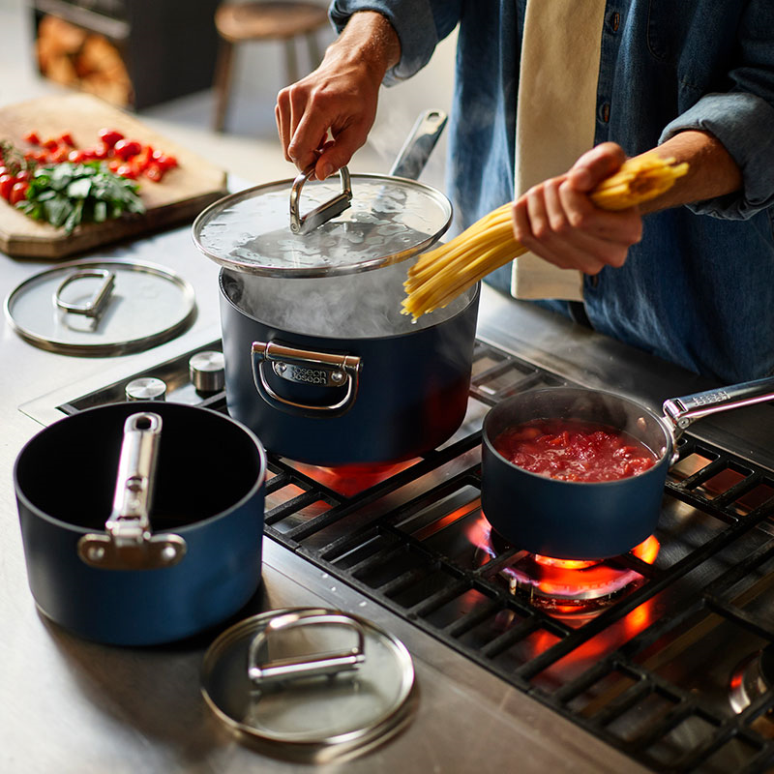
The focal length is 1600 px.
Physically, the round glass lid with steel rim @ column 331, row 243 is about 0.7ft in length.
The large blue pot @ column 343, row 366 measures 0.7ft across.
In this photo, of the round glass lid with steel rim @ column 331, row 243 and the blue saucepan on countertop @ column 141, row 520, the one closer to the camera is the blue saucepan on countertop.
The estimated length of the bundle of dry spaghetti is 0.8ft.
